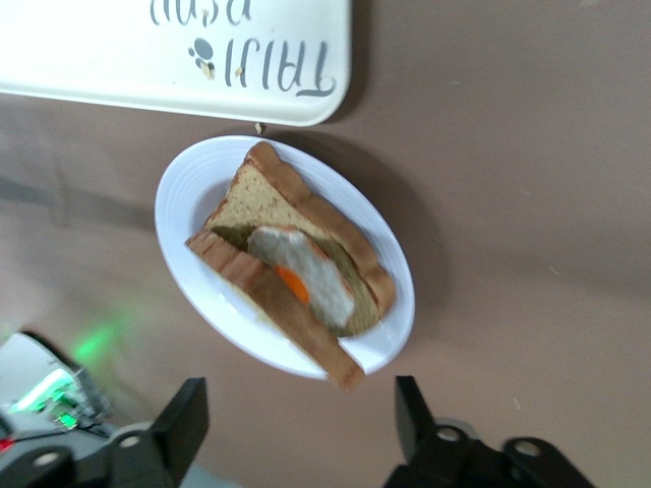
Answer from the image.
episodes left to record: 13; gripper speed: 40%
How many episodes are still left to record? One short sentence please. There are 13 episodes left to record.
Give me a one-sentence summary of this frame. A white oval plate holding bread slices and a fried egg sits on a brownish surface, with a white tray with lettering above it and black gripper fingers at the bottom edge.
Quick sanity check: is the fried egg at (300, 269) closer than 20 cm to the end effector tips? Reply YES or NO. YES.
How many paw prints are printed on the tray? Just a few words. One paw print
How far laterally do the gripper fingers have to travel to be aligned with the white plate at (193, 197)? 9.0 cm left.
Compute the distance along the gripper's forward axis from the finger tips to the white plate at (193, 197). 14.7 cm.
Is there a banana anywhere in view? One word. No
